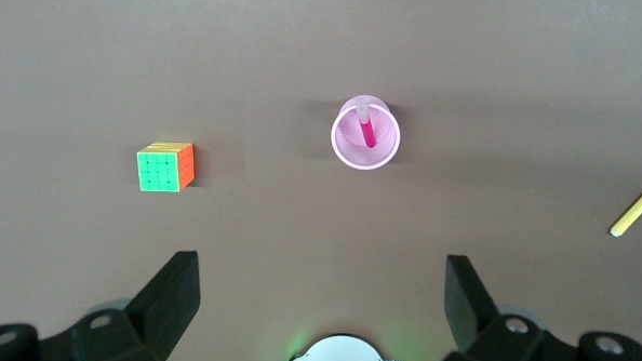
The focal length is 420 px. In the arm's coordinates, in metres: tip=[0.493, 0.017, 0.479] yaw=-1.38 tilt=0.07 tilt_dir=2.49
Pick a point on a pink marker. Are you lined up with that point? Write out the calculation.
Pink marker: pixel (361, 107)
Spot straight below the gripper: (359, 120)
Error right in the picture ≈ 0.005 m
Error up in the picture ≈ 0.026 m
Picture right, in the arm's axes = (cos(yaw), sin(yaw)) = (cos(-1.38), sin(-1.38)) = (0.190, -0.982)
Picture up, in the arm's axes = (-sin(yaw), cos(yaw)) = (0.982, 0.190)
Move = error right × picture right + error up × picture up = 0.005 × (0.190, -0.982) + 0.026 × (0.982, 0.190) = (0.026, 0.000) m
Goal = tip + move = (0.493, 0.017) + (0.026, 0.000) = (0.519, 0.017) m
Distance to move = √(0.026² + 0.000²) = 0.026 m
Lined up (within 0.02 m)? 0.026 ≥ 0.02, so no
